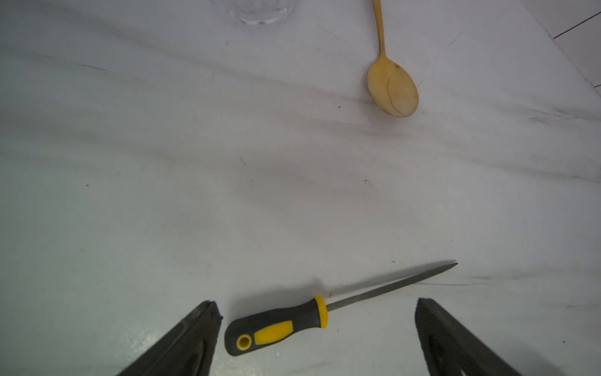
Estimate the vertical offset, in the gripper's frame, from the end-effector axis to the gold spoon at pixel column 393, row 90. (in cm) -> Up 8 centimetres.
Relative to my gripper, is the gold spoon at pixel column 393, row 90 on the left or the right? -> Right.
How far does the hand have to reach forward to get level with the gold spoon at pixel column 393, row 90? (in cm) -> 10 centimetres.
